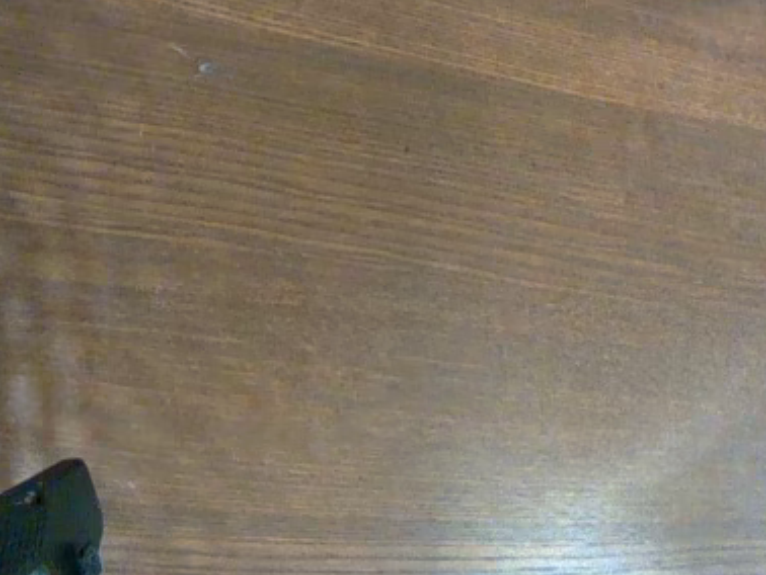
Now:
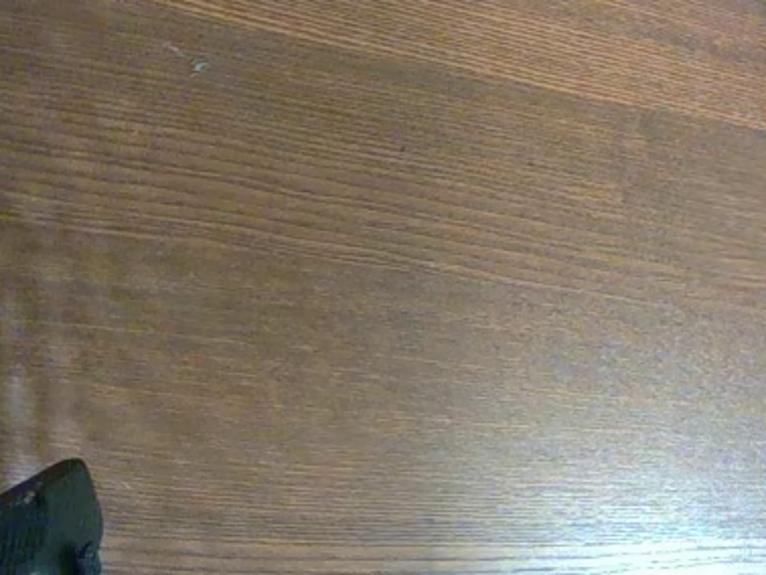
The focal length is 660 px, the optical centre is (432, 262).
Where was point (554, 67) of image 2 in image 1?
[557, 68]
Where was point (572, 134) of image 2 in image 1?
[575, 135]
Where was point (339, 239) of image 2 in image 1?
[342, 240]
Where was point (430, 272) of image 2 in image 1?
[433, 272]
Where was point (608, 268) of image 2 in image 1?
[611, 268]
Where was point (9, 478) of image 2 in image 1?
[14, 477]
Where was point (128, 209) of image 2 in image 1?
[133, 209]
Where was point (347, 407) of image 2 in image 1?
[350, 407]
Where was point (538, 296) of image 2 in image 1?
[540, 296]
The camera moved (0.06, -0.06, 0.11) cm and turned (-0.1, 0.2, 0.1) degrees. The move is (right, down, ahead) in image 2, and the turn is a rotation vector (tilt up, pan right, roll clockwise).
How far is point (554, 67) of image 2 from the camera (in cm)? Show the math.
Match in image 1: (557, 68)
Lens distortion: small
Without the rotation = (557, 68) rotated by (0.1, -0.2, -0.1) degrees = (554, 67)
Disparity in x = 554 − 554 = 0 px, too small to triangulate
Estimated depth ≈ 34.7 cm
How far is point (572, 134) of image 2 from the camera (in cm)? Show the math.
Match in image 1: (575, 135)
Lens distortion: small
Without the rotation = (575, 135) rotated by (0.1, -0.2, -0.1) degrees = (572, 134)
Disparity in x = 572 − 572 = 0 px, too small to triangulate
Estimated depth ≈ 35.0 cm
